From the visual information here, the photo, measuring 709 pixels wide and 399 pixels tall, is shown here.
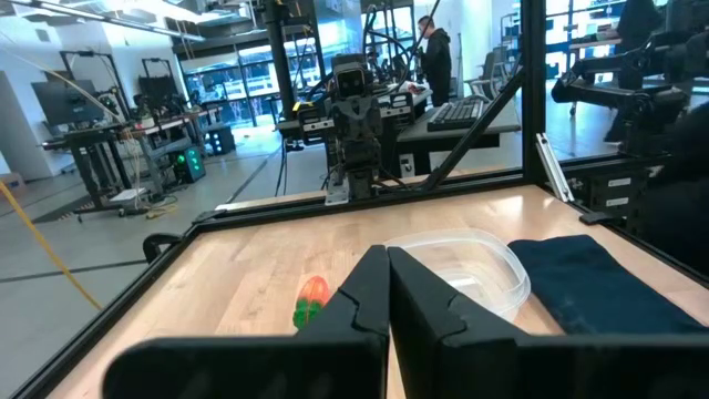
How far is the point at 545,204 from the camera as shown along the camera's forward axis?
642mm

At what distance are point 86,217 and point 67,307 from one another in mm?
2182

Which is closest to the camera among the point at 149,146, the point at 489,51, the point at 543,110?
the point at 543,110

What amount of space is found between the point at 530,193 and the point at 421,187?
0.696 feet

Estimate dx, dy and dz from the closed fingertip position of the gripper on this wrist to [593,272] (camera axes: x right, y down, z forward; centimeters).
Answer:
(27.0, 6.4, 31.3)

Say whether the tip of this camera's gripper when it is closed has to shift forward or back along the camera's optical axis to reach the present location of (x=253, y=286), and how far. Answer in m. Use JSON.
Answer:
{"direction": "forward", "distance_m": 0.425}

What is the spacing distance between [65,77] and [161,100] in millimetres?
920

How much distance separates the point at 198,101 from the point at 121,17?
1299 mm

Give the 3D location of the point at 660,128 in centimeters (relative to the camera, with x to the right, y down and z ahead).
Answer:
(60.8, -14.9, 71.1)

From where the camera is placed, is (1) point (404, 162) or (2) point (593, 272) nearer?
(2) point (593, 272)

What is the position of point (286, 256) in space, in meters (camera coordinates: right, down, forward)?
(-0.121, 0.092, 0.612)

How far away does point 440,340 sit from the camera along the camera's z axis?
0.060 metres

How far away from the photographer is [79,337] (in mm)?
452

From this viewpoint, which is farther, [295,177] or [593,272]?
[295,177]

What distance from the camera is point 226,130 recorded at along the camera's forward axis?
4912 mm

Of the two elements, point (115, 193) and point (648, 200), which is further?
point (115, 193)

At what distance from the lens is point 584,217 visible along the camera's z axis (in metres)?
0.566

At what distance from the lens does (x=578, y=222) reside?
56.1 cm

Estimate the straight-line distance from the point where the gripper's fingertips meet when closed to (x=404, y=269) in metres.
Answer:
0.022

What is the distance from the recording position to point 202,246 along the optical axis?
704 millimetres

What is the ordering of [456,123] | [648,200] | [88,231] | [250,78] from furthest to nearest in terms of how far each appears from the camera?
[250,78]
[88,231]
[456,123]
[648,200]

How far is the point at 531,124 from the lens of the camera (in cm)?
70.2

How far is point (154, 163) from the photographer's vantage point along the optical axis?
3.878 metres

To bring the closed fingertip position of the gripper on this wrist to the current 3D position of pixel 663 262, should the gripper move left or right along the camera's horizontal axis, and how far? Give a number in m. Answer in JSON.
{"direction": "right", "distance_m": 0.366}

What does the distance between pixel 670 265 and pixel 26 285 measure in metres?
3.496

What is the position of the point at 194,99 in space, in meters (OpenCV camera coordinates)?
(-2.194, -1.390, 4.799)

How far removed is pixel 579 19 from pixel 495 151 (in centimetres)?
383.4
